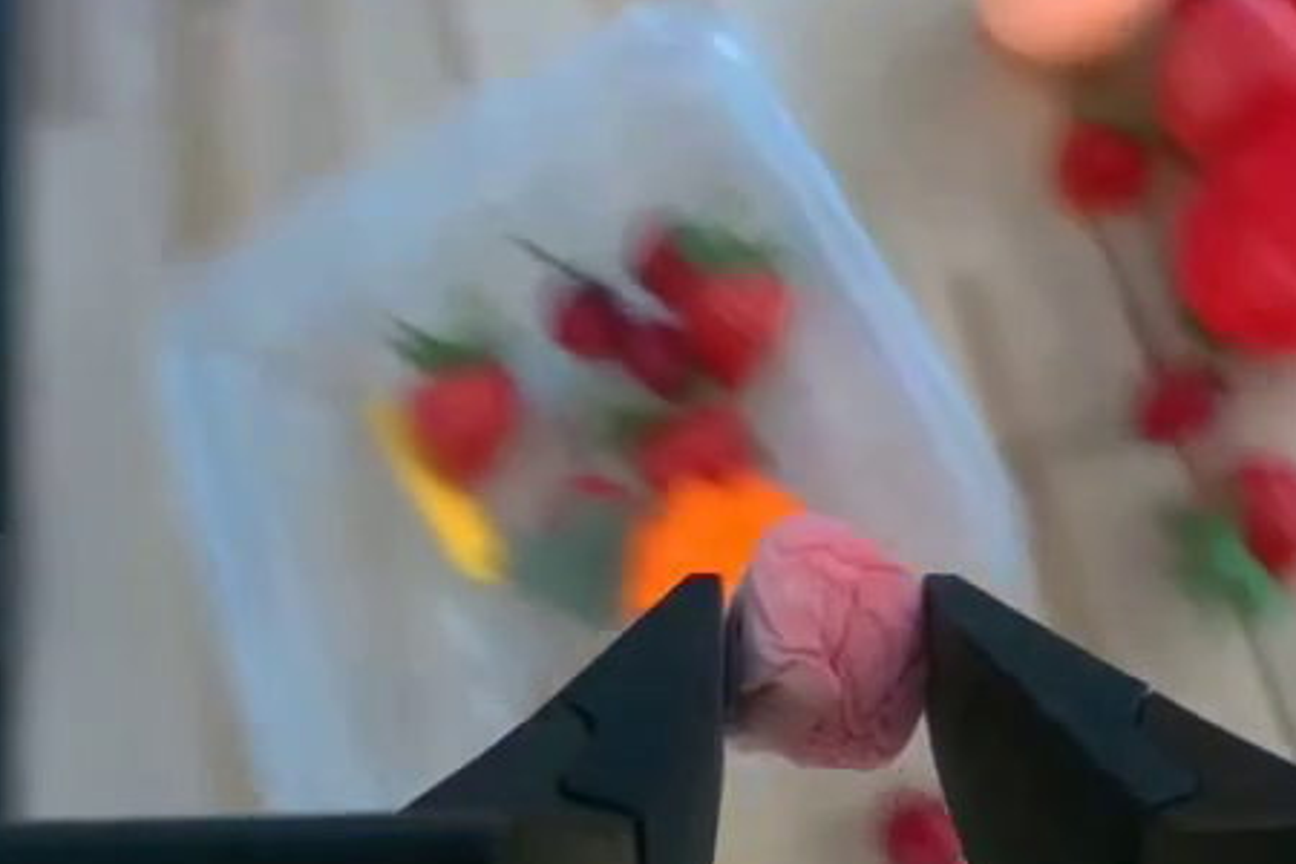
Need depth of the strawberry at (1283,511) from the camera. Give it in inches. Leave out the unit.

8.2

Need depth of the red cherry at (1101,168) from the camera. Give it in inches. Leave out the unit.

9.8

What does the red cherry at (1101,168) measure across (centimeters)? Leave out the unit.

2.3

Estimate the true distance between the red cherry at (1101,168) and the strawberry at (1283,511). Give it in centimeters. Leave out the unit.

10.2

